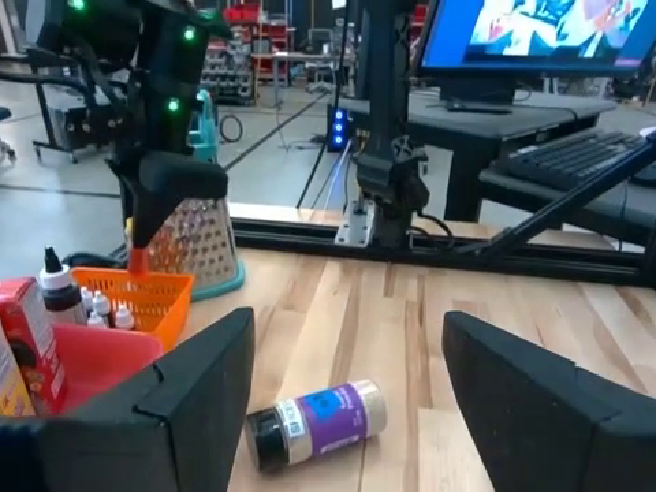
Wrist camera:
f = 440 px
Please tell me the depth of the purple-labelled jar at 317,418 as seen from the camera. 13.4 inches
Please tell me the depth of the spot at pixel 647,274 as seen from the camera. 24.4 inches
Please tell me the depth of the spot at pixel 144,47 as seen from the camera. 13.9 inches
